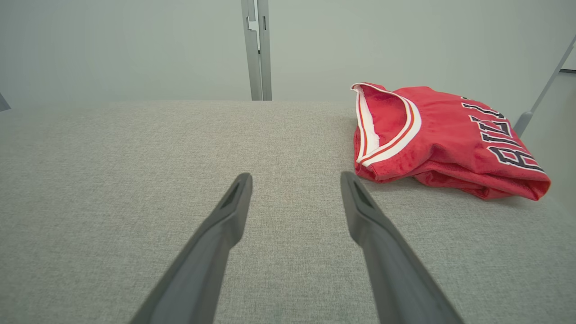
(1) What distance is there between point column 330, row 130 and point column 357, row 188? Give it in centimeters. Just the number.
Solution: 27.1
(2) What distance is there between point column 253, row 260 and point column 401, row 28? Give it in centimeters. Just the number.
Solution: 76.8
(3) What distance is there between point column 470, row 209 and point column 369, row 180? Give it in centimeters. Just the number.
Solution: 10.6
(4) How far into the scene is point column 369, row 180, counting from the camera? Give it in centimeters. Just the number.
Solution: 26.0
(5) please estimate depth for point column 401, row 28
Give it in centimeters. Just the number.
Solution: 65.4
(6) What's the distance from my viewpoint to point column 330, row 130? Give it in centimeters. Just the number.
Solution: 35.4
